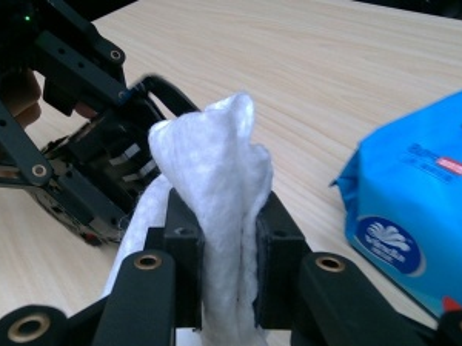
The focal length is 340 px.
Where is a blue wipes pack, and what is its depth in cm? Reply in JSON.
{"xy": [425, 180], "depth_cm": 14.7}
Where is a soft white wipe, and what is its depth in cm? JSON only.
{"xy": [216, 168], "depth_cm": 8.4}
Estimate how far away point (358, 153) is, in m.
0.172
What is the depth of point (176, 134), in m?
0.091
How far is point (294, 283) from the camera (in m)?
0.075
